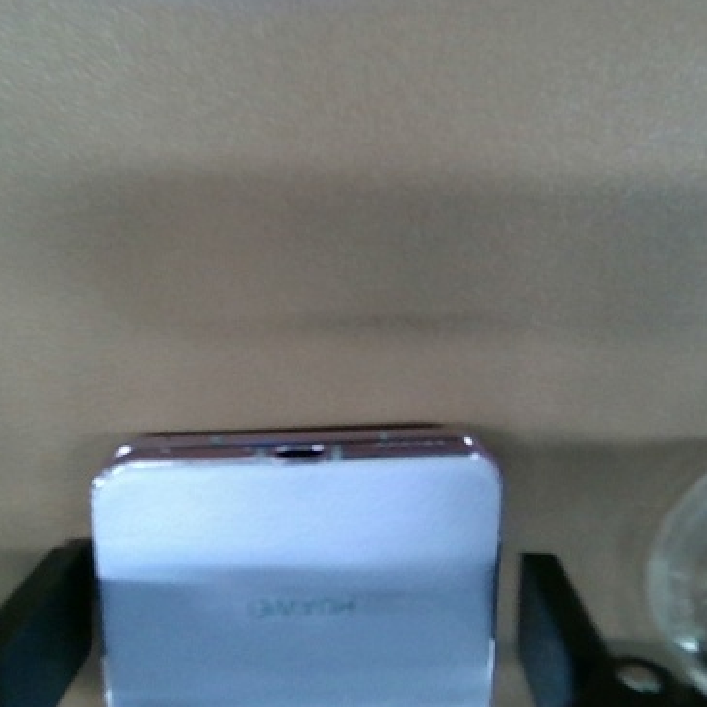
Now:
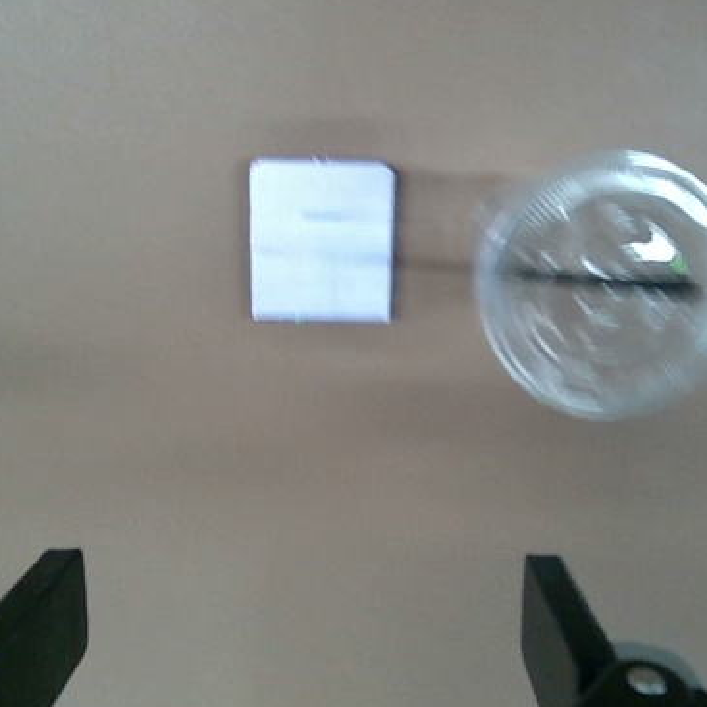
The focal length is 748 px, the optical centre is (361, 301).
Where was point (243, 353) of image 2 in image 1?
out of view
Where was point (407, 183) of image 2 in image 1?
[534, 476]
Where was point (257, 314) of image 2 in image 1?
out of view
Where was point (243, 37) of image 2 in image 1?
[76, 104]
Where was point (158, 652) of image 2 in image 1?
out of view
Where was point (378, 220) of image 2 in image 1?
[474, 604]
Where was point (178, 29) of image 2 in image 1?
out of view
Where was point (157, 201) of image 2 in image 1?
out of view
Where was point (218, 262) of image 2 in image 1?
hidden
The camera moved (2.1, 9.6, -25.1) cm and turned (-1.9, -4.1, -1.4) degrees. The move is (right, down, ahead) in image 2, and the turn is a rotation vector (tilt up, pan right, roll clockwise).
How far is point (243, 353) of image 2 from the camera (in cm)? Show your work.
In image 1: out of view, so can't triangulate
Depth by eye ≈ 42.2 cm
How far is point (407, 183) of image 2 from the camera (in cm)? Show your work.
In image 1: (534, 476)
Lens distortion: small
With the camera's turn undone = (534, 476) rotated by (1.9, 4.1, 1.4) degrees = (586, 458)
Disparity in y = 458 - 183 = 275 px
Pixels from centre = 458 - 301 = 157 px
Depth = (focal length * move down - pixels from centre * move ahead) / disparity = (748 * 9.6 - 157 * (-25.1)) / 275 = (7180.8 - (-3940.7)) / 275 = 11121.5 / 275 = 40.4 cm
